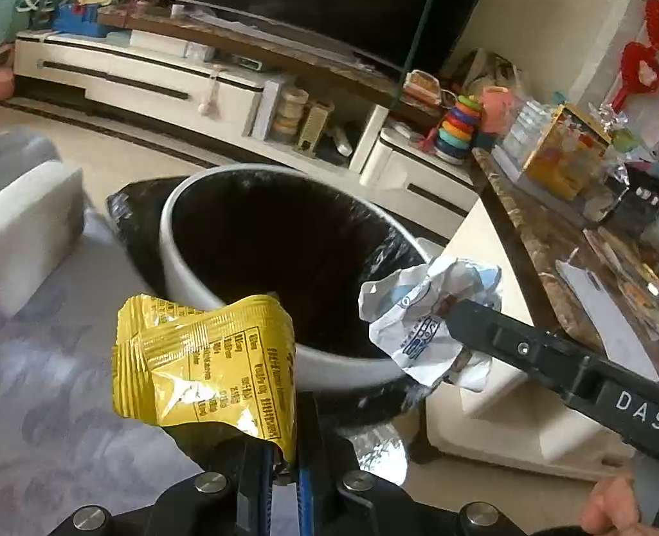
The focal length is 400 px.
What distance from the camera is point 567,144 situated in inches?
31.14

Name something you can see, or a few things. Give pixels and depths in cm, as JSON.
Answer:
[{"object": "white tissue box", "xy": [20, 233], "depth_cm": 16.2}, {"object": "patterned tablecloth", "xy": [8, 443], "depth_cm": 11.7}, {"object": "crumpled yellow snack packet", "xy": [207, 372], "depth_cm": 10.1}, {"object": "trash bin", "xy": [329, 362], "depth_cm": 18.1}]

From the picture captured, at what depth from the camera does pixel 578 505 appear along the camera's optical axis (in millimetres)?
800

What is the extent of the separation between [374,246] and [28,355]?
28.2cm

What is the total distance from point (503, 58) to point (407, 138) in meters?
0.58

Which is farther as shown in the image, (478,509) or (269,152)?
(269,152)

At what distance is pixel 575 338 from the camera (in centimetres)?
52.5

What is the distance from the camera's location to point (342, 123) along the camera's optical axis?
141.8 cm

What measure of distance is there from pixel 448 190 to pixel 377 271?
3.342 ft

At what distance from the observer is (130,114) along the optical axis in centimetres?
124.3

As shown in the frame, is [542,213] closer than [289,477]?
No

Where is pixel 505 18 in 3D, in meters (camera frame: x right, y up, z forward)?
(0.703, 0.965, 1.204)

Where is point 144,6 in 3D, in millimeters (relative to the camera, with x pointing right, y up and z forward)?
(-643, 1002, 1128)

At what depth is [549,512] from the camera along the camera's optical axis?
74.4cm

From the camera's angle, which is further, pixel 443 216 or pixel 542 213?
pixel 443 216

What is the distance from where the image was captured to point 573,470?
0.80 m

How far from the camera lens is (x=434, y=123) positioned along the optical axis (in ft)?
3.97

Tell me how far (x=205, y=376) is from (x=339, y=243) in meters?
0.26
